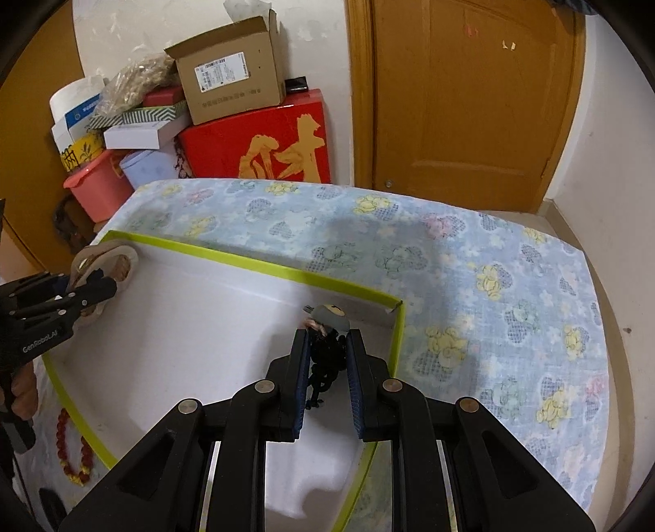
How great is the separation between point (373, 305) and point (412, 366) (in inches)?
1.71

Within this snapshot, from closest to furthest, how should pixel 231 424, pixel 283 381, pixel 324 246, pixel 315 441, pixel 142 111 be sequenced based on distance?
pixel 231 424 → pixel 283 381 → pixel 315 441 → pixel 324 246 → pixel 142 111

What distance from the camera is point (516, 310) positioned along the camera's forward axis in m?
0.137

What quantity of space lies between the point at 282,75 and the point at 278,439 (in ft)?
2.411

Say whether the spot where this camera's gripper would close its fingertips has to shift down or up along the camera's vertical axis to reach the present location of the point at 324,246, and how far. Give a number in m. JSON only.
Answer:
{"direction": "up", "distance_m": 0.057}

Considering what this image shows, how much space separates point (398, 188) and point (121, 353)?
0.919 meters

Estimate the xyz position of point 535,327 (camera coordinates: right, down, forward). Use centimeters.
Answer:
(14.6, 3.7, 12.7)

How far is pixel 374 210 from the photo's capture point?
20.3 centimetres

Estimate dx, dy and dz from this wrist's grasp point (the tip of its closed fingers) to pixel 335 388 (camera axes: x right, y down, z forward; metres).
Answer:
(0.004, 0.024, -0.006)

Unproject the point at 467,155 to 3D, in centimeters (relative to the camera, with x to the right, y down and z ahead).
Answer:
(50.5, -42.6, 72.7)

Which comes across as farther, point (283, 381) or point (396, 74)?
point (396, 74)

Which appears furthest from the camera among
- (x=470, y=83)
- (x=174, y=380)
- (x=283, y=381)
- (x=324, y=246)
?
(x=470, y=83)

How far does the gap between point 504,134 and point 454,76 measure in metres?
0.303

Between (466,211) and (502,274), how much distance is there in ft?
0.225

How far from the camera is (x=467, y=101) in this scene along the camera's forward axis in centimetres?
56.0

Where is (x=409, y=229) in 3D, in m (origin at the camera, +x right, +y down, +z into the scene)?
(0.065, -0.035, 0.188)

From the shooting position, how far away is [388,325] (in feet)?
0.436

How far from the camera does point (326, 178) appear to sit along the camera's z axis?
69.9 centimetres

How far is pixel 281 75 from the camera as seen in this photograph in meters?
0.498

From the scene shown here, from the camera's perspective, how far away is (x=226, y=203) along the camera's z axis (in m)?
0.232

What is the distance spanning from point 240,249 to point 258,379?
106 millimetres

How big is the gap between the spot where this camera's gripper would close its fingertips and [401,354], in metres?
0.043

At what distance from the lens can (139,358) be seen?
0.452 ft

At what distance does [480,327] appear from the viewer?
0.135 meters

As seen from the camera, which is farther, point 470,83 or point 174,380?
point 470,83

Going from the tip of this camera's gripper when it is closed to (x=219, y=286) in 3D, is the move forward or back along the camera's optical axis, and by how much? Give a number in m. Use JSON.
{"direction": "forward", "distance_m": 0.038}

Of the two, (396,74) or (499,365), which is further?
(396,74)
